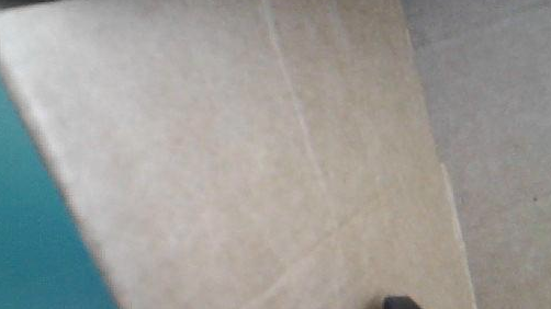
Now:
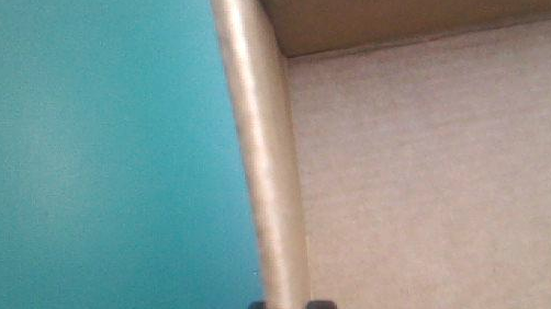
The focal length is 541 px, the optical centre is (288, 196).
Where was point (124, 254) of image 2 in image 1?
[18, 158]
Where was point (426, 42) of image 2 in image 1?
out of view
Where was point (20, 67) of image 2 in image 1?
out of view
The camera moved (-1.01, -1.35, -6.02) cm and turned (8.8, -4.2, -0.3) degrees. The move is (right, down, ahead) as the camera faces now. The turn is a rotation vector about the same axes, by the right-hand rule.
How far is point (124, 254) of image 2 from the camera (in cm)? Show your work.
Same point in image 1: (18, 158)
Lens distortion: small
Corrected for the turn = (18, 158) rotated by (-8.8, 4.2, 0.3) degrees = (66, 240)
Shift in x = 66 - 124 = -58 px
Pixels from centre = 66 - 288 = -222 px
Depth = (focal length * move right - pixels from centre * move ahead) / shift = (541 * (-1.01) - (-222) * (-6.02)) / (-58) = (-546.41 - 1336.44) / (-58) = -1882.85 / (-58) = 32.5 cm
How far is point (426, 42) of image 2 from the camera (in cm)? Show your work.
Same point in image 1: out of view, so can't triangulate
Depth by eye ~ 16.3 cm
